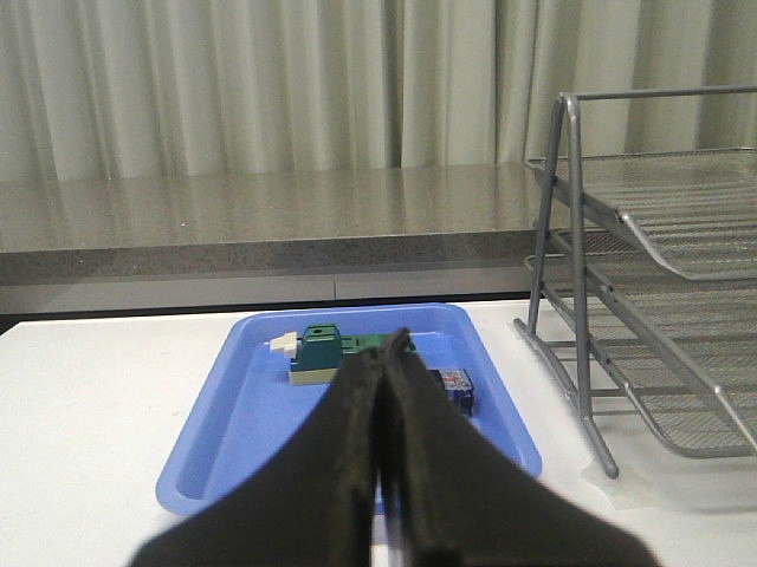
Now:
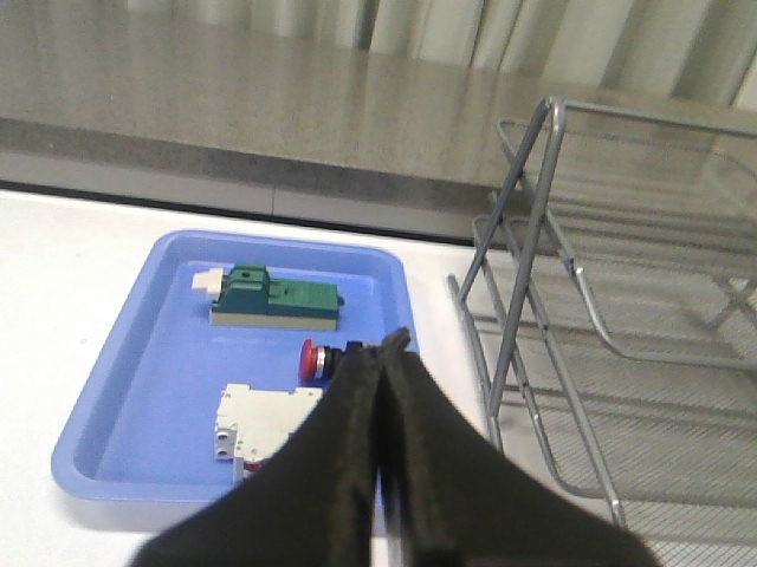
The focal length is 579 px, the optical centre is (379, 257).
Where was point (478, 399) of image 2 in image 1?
[570, 412]
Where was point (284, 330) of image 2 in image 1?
hidden
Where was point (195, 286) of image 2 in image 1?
[273, 349]
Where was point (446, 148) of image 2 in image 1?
[487, 213]
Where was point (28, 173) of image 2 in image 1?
[115, 297]
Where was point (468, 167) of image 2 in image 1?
[511, 221]
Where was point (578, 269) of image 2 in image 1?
[625, 216]
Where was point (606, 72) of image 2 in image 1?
[626, 142]
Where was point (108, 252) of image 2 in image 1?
[190, 346]
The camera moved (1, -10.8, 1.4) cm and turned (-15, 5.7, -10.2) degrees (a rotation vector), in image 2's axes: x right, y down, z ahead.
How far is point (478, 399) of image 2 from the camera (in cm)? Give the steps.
Same point in image 1: (570, 412)
Lens distortion: small
Corrected for the turn = (570, 412) rotated by (15, -5.7, 10.2) degrees = (487, 280)
Disparity in y = 280 − 399 = -119 px
Pixels from centre = 280 − 257 = 23 px
Depth = (focal length × move down − pixels from centre × move ahead) ÷ disparity = (579 × (-10.8) − 23 × 1.4) ÷ (-119) = (-6253.2 − 32.2) ÷ (-119) = -6285.4 ÷ (-119) = 52.8 cm
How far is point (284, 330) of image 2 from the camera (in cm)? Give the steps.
Same point in image 1: hidden, so can't triangulate
Estimated depth ≈ 55.4 cm
